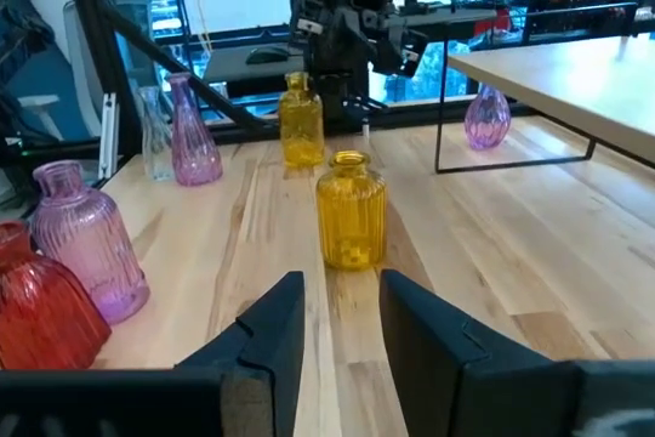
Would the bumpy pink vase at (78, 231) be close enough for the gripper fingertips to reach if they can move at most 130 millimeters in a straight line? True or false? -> false
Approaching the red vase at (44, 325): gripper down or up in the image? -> down
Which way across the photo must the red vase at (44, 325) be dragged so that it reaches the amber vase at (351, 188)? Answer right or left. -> right
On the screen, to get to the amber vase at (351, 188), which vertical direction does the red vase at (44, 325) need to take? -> up
